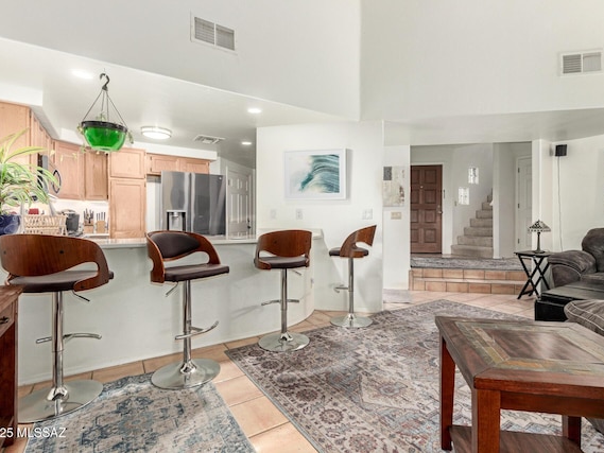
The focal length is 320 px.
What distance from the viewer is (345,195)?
3.85m

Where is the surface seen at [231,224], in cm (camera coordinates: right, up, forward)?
(-135, 4, 623)

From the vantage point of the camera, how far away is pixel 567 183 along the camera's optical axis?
4616 mm

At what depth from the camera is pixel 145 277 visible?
8.44ft

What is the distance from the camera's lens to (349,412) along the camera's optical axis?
1800 mm

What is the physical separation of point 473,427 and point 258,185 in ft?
11.6

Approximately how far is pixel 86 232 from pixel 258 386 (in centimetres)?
413

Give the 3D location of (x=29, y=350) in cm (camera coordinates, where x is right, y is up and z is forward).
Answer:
(-183, -83, 221)

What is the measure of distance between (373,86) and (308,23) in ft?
3.28

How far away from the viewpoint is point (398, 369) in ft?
7.55

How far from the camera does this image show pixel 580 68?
3.31 metres

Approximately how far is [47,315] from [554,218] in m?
6.12

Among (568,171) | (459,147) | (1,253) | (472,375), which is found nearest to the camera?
(472,375)

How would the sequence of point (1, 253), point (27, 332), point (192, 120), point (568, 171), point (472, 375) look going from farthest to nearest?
point (568, 171), point (192, 120), point (27, 332), point (1, 253), point (472, 375)

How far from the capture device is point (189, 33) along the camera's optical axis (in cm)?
264

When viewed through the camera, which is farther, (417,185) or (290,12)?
(417,185)

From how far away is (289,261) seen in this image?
2657mm

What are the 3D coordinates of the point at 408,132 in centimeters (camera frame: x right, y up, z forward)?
(145, 129, 429)

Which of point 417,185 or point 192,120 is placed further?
point 417,185

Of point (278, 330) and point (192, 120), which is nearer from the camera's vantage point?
point (278, 330)

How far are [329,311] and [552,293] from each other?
2243 millimetres

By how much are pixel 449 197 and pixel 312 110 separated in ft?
16.2

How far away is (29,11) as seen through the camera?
212cm
